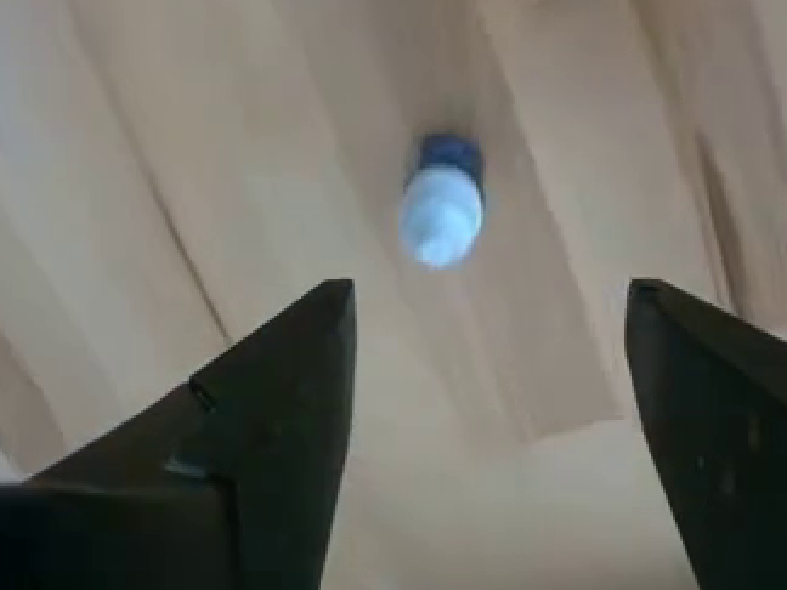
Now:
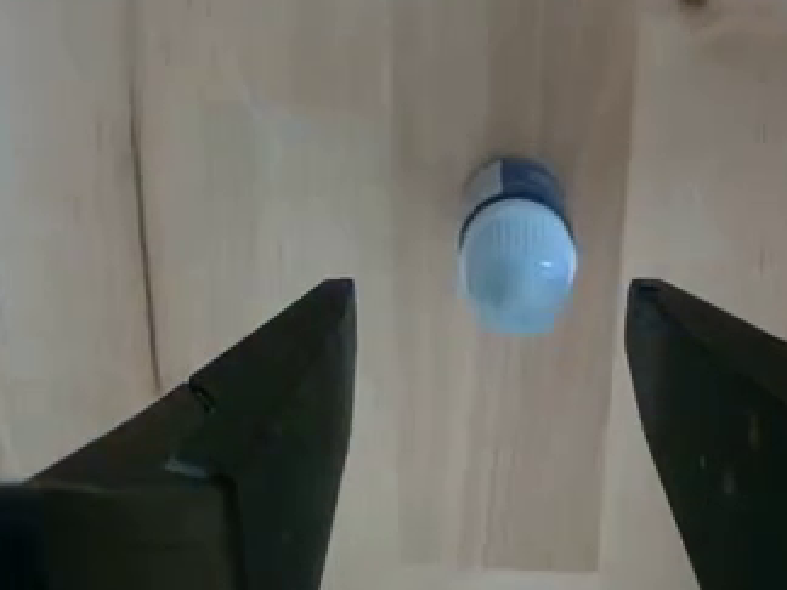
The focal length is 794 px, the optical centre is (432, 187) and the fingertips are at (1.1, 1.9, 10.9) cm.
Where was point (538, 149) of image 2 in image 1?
[444, 118]
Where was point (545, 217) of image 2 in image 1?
[454, 175]
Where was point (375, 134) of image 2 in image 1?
[321, 138]
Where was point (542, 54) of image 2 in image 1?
[420, 51]
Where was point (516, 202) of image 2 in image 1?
[433, 167]
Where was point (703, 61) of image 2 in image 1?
[540, 20]
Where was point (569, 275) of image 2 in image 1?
[483, 211]
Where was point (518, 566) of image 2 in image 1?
[558, 430]
